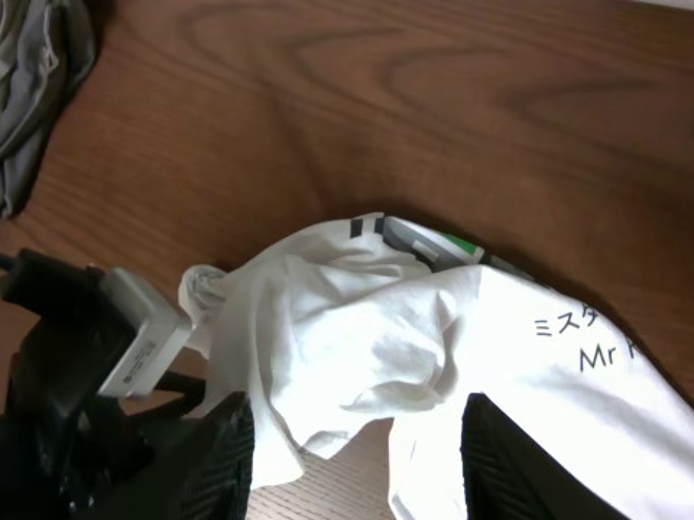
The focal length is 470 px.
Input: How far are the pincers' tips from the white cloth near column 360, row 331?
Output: Approx. 0.180 m.
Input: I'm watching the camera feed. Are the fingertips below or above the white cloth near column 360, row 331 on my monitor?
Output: Below.
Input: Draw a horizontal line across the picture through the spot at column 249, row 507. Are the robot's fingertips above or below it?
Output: Above.
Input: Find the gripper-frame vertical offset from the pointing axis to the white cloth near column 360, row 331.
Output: Down 0.082 m.
